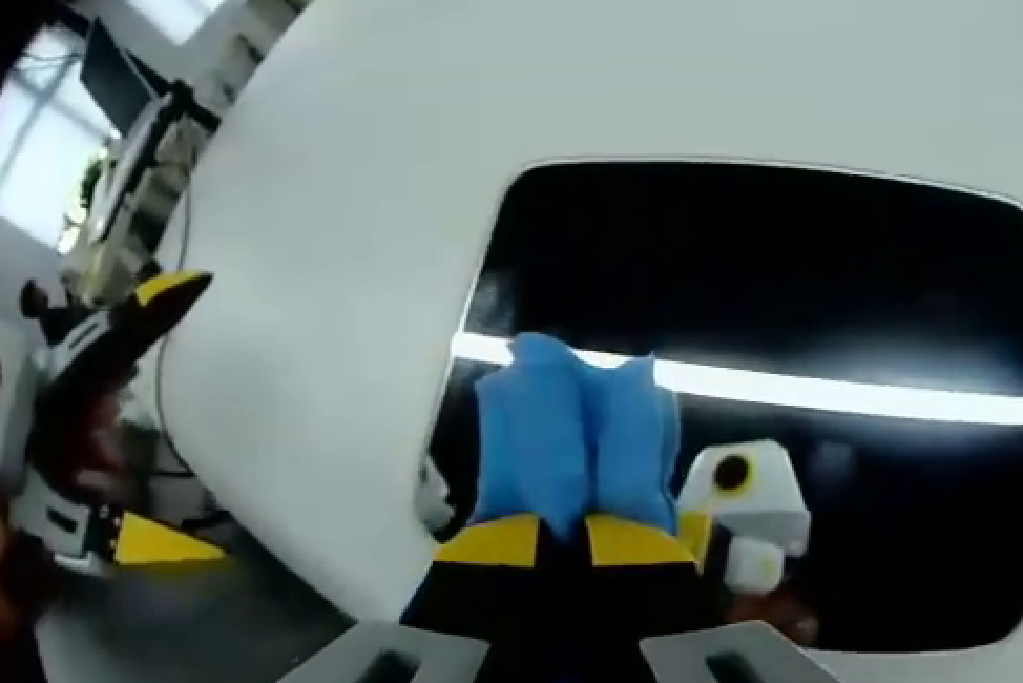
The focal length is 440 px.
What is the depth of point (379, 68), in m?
0.31
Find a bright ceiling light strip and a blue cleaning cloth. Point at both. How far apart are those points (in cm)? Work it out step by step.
Bright ceiling light strip: pixel (700, 381), depth ≈ 13.0 cm
Blue cleaning cloth: pixel (580, 440), depth ≈ 11.4 cm
Gap across the image ≈ 4.1 cm
Depth gap = 13.0 - 11.4 = 1.6 cm
Distance = √(gap across the image² + depth gap²) = √(4.1² + 1.6²) = 4.4 cm
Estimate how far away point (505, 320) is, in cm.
16.7
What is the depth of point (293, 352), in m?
0.23
